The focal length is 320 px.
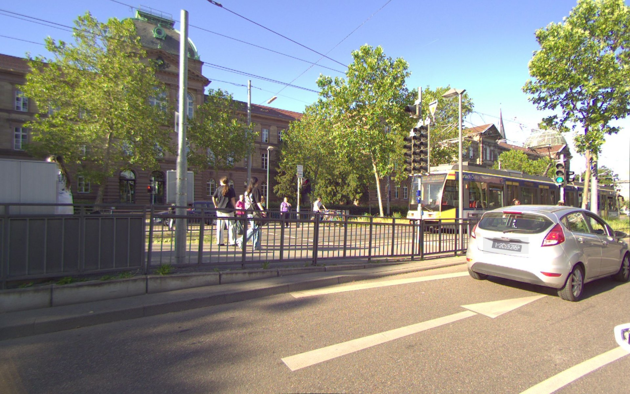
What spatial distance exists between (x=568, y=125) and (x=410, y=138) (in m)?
11.9

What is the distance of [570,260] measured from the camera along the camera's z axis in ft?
16.3

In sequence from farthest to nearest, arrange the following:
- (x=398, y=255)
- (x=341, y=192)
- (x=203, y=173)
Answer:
1. (x=203, y=173)
2. (x=341, y=192)
3. (x=398, y=255)

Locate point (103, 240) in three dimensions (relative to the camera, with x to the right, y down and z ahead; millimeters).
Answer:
(-2786, 512, 4204)

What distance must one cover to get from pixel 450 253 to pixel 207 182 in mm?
51399

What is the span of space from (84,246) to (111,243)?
287 mm

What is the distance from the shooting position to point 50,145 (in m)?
21.4

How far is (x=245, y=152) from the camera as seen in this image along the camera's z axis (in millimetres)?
26291

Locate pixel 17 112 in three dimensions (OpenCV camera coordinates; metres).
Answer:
(-35.78, -9.98, 38.60)

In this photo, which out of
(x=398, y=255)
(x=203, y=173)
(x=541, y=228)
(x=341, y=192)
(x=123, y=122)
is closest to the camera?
(x=541, y=228)

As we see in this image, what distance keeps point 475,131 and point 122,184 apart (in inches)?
2712

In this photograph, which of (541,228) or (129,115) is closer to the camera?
(541,228)

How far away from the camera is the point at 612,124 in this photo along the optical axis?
631 inches

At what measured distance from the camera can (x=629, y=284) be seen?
5.92 metres

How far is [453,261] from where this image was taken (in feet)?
25.1

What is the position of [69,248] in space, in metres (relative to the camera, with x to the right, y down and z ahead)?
(-3.06, 0.58, 3.98)

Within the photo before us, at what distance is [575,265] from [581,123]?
15652 mm

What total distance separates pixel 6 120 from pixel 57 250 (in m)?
48.7

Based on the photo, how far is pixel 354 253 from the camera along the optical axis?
24.7ft

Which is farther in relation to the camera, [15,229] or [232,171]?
[232,171]

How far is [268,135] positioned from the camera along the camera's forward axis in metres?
57.2

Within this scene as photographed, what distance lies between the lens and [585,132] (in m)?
16.2

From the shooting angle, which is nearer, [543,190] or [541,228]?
[541,228]
